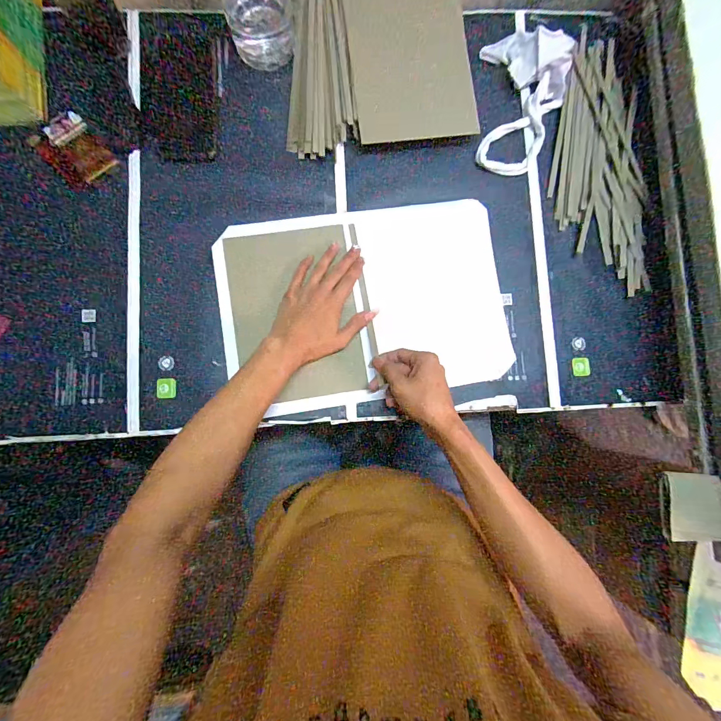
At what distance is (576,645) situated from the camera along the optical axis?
0.337 meters

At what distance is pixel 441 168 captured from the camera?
1.765 ft

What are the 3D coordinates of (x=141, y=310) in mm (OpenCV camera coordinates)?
(-292, -66, 490)

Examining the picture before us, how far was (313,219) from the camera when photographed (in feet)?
1.717

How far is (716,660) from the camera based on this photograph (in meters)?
0.620

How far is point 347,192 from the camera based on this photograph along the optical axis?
0.533m

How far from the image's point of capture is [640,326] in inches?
20.50

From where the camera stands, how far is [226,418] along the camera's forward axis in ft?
1.227

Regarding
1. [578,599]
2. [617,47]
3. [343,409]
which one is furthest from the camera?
[617,47]

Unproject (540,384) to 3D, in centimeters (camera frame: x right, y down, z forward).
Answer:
(25.5, 3.4, 51.9)

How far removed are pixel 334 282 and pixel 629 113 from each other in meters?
0.506

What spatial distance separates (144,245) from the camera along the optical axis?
500 mm

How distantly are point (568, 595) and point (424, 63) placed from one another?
0.683 metres

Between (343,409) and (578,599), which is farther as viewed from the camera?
(343,409)

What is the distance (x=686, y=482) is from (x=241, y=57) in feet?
2.786

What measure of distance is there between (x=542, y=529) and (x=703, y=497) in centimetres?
25.7

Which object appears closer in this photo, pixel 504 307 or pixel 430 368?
pixel 430 368

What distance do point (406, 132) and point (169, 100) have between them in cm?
34.7

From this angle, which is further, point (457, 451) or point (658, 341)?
point (658, 341)

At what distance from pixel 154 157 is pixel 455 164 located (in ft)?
1.414

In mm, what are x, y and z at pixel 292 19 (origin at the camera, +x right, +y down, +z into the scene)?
(-99, -493, 531)

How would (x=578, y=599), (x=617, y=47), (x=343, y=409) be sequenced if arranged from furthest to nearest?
(x=617, y=47) → (x=343, y=409) → (x=578, y=599)

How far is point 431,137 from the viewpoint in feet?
1.719
